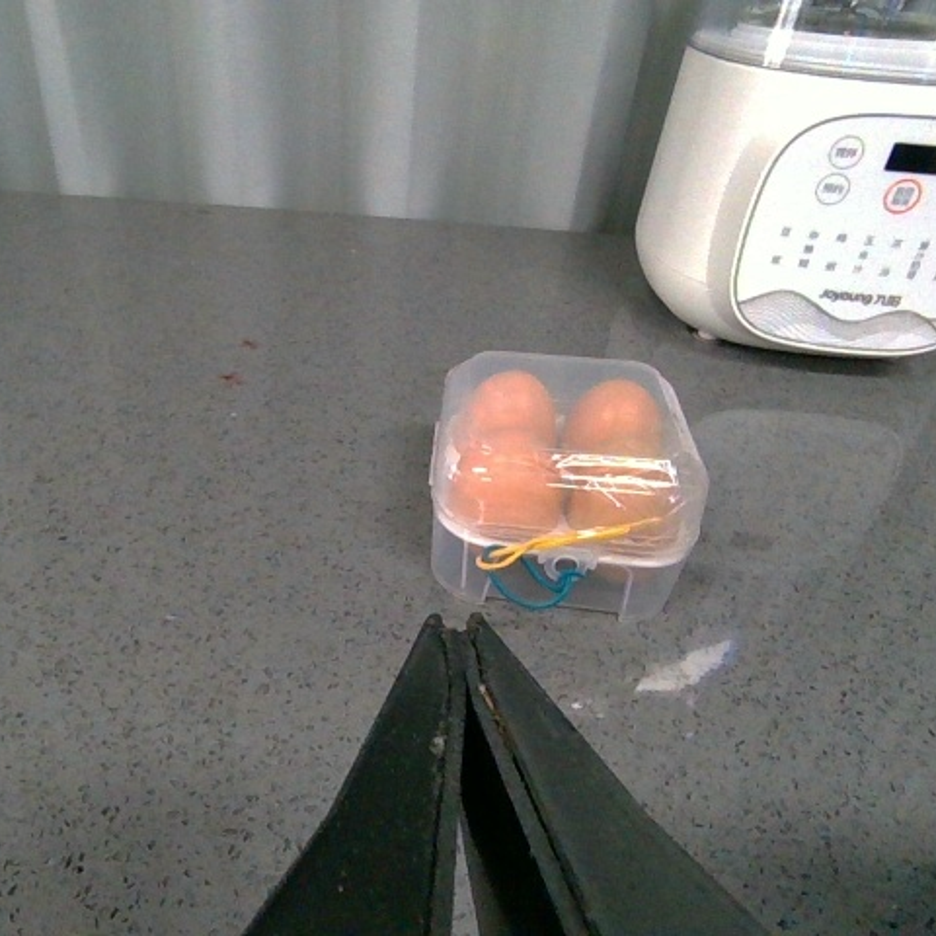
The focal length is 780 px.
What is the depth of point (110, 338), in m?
0.488
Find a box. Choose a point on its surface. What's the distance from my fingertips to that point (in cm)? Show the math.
Where the fingertips would meet: at (441, 643), depth ≈ 10.2 cm
Box: at (566, 468), depth ≈ 28.7 cm
Ahead = object depth - fingertip depth = 28.7 - 10.2 = 18.5 cm
Right of the fingertips ≈ 6.2 cm
Down from the fingertips ≈ -2.5 cm
Straight-line distance = √(ahead² + right² + down²) = √(18.5² + 6.2² + (-2.5)²) = 19.7 cm
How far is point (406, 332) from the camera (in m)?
0.518
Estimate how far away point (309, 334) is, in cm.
50.7
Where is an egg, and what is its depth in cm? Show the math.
Location: (502, 482)
Opposite edges: (449, 485), (558, 485)
Span in the image = 558 - 449 = 109 px
Physical span ≈ 4.0 cm
Depth = focal length × physical span / span in the image = 780 × 4.0 / 109 = 28.6 cm
